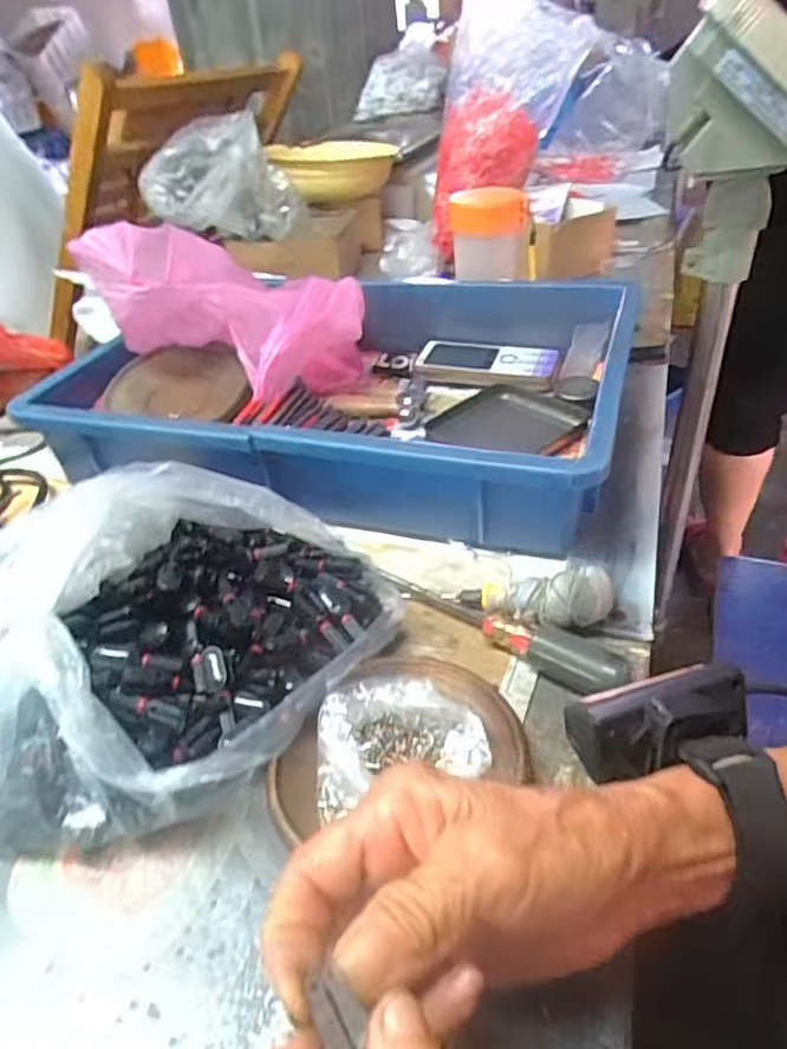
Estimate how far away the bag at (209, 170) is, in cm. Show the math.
Opposite edges: (200, 116), (258, 241)
True size ≈ 16.2 cm
Size in pixels = sqrt((258 - 200)^2 + (241 - 116)^2) = 138 px
Focal length ≈ 690 px
Distance from the camera = focal length * true size / size in pixels = 690 * 16.2 / 138 = 81.0 cm
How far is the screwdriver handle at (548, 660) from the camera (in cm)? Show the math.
Opposite edges: (485, 618), (621, 686)
True size ≈ 7.9 cm
Size in pixels = sqrt((621 - 485)^2 + (686 - 618)^2) = 152 px
Distance from the camera = focal length * true size / size in pixels = 690 * 7.9 / 152 = 35.9 cm
